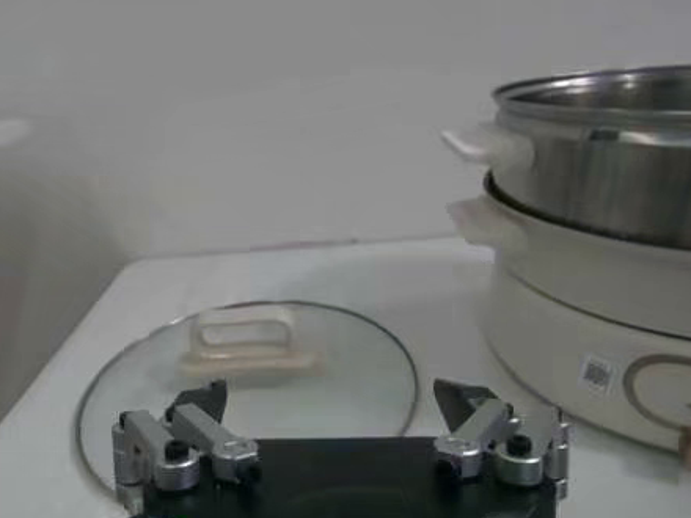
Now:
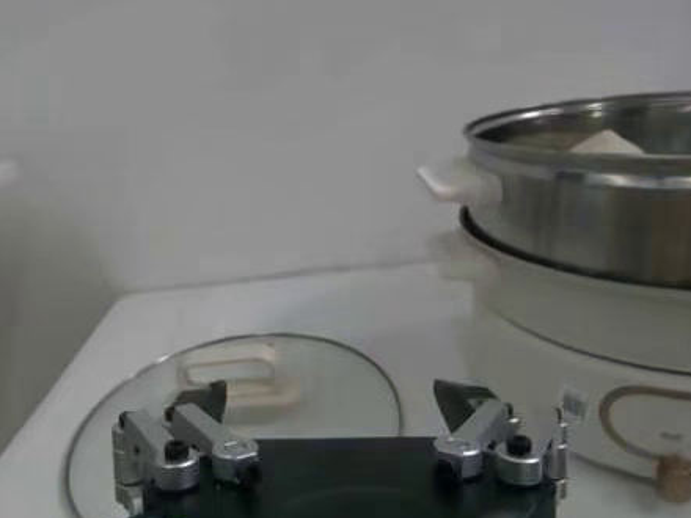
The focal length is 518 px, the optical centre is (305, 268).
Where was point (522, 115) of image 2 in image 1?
[553, 83]
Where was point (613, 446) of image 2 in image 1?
[636, 417]
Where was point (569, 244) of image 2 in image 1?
[602, 207]
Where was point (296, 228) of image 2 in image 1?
[309, 197]
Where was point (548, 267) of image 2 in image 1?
[578, 231]
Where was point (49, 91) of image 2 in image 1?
[63, 47]
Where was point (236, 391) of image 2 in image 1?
[250, 352]
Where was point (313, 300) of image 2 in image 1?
[325, 270]
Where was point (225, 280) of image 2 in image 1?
[236, 247]
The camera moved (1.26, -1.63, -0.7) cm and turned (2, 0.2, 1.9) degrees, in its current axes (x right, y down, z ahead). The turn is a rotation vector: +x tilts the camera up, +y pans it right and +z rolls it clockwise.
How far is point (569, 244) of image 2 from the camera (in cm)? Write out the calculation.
In image 1: (602, 207)
Lens distortion: small
With the camera's turn undone = (602, 207) rotated by (-2, -0.2, -1.9) degrees = (597, 216)
Shift in x = 597 - 569 = 28 px
Pixels from centre = 597 - 305 = 292 px
Depth = (focal length * move right - pixels from centre * move ahead) / shift = (518 * 1.26 - 292 * (-0.7)) / 28 = (652.68 - (-204.4)) / 28 = 857.08 / 28 = 30.6 cm
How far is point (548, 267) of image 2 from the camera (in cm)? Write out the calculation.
In image 1: (578, 231)
Lens distortion: small
With the camera's turn undone = (578, 231) rotated by (-2, -0.2, -1.9) degrees = (574, 240)
Shift in y = 240 - 267 = -27 px
Pixels from centre = 240 - 268 = -28 px
Depth = (focal length * move down - pixels from centre * move ahead) / shift = (518 * (-1.63) - (-28) * (-0.7)) / (-27) = (-844.34 - 19.6) / (-27) = -863.94 / (-27) = 32.0 cm
